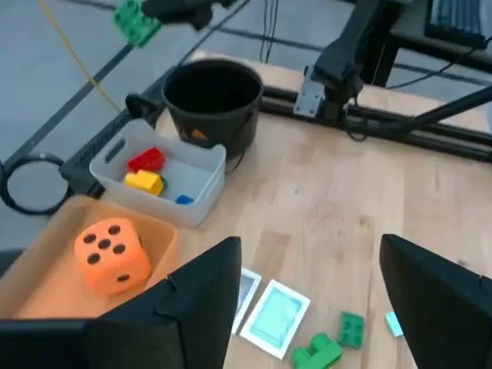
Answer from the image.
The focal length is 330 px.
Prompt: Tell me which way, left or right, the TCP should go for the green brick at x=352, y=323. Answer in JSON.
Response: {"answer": "right"}

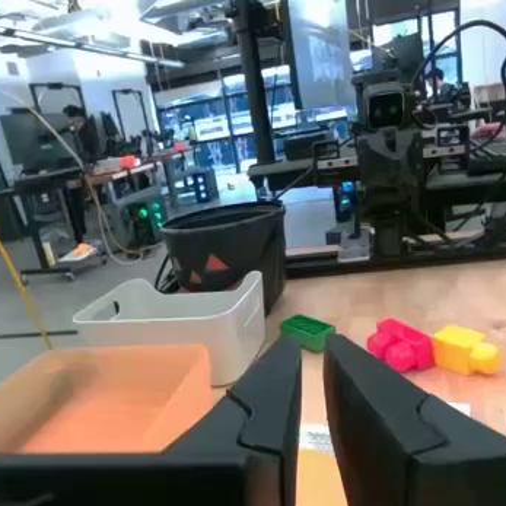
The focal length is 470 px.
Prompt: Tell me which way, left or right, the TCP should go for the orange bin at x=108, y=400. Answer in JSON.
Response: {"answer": "left"}

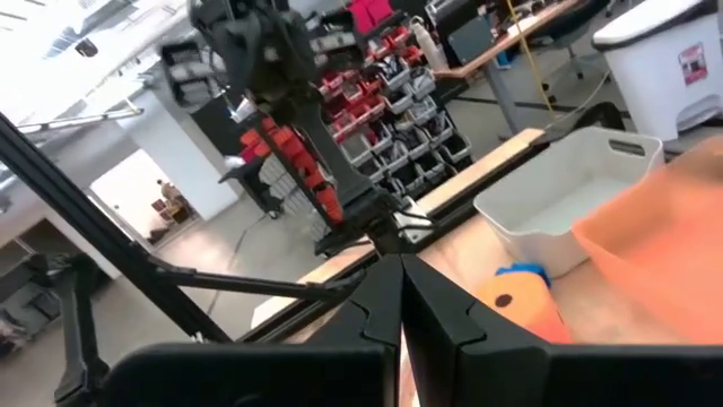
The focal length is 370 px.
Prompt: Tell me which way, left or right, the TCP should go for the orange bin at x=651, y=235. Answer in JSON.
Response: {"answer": "right"}

